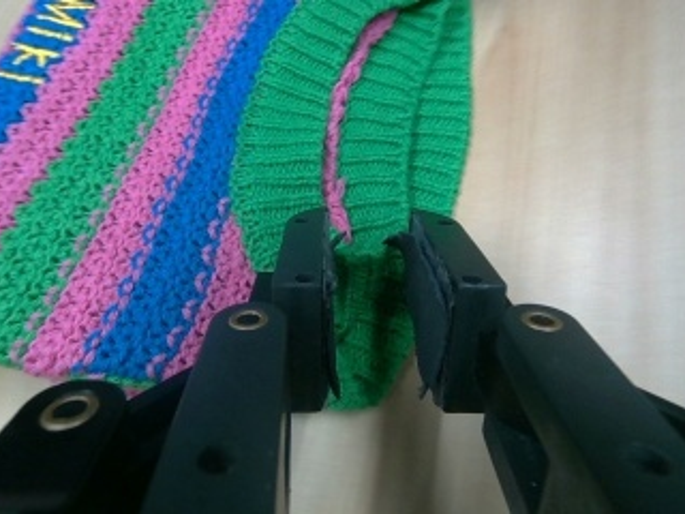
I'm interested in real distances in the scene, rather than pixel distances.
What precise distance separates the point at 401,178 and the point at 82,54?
0.393ft

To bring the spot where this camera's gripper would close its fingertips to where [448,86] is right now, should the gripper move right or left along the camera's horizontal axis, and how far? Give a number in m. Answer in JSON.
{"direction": "right", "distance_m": 0.020}

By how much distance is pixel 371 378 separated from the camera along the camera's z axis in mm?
97

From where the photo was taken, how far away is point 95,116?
0.457 ft

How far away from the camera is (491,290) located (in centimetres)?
7.4

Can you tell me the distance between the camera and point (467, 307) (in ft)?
0.245

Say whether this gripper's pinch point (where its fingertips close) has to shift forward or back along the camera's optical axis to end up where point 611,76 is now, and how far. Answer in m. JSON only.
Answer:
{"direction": "forward", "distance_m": 0.021}

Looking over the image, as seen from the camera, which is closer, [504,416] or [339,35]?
[504,416]

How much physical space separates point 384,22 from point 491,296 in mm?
99

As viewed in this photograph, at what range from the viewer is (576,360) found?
64 mm

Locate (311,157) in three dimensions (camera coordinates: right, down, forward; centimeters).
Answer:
(-0.8, -2.4, 11.3)

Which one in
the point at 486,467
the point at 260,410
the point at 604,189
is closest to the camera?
the point at 260,410

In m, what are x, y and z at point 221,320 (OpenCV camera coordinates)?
(-0.019, 0.010, 0.073)

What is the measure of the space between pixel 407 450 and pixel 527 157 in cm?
8.2

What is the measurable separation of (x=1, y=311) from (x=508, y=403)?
0.110 meters

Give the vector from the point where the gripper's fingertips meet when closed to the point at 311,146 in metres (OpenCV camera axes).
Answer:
(-0.016, -0.029, 0.003)

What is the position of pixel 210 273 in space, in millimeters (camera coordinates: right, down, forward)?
(-31, 4, 108)

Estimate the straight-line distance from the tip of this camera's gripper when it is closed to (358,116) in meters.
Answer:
0.040

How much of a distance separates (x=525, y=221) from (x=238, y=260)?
0.072 meters

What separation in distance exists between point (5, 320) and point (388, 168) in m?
0.095

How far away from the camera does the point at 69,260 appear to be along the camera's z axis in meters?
0.114

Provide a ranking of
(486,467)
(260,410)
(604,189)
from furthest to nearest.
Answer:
1. (604,189)
2. (486,467)
3. (260,410)

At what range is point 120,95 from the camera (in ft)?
0.470

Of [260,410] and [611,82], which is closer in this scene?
[260,410]

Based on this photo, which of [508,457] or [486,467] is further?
[486,467]

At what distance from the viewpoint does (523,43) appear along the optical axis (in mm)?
142

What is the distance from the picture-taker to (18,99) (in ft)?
0.476
